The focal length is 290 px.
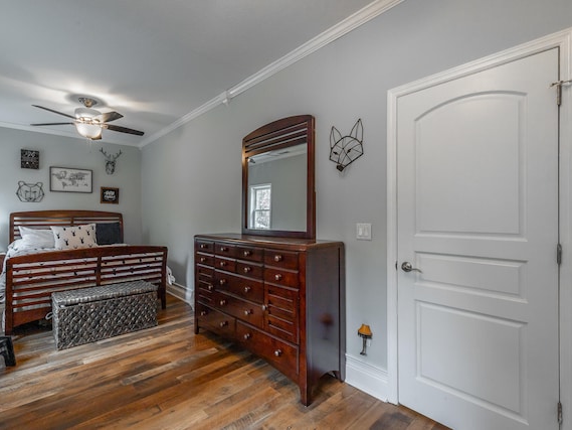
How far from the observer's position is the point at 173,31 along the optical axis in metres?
2.22

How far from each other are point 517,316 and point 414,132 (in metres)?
1.13

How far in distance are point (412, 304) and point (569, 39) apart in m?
1.51

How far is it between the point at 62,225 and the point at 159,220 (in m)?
1.58

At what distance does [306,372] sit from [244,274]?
838mm

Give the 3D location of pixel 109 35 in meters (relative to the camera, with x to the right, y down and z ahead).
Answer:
(-1.40, -1.41, 2.24)

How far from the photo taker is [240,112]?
3.19 meters

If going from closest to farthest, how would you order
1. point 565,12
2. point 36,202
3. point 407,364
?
point 565,12 → point 407,364 → point 36,202

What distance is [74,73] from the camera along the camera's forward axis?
2.77m

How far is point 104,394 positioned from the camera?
194 centimetres

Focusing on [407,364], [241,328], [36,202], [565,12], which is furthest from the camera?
[36,202]

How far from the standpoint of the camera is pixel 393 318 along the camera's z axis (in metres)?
1.96

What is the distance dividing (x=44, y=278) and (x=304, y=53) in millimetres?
3345

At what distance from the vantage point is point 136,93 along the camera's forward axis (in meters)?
3.31

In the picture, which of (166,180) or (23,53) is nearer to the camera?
(23,53)

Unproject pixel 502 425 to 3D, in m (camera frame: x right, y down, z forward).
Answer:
(1.11, 1.09, 1.57)

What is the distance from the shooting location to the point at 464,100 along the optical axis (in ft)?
5.51

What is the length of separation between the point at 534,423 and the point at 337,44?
2.58m

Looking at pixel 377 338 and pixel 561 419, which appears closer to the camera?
pixel 561 419

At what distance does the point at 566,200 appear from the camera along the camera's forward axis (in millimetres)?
1386

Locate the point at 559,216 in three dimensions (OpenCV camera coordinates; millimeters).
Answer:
(1247, 5, 1405)

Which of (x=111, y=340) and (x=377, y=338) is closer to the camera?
(x=377, y=338)

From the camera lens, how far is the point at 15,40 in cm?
222
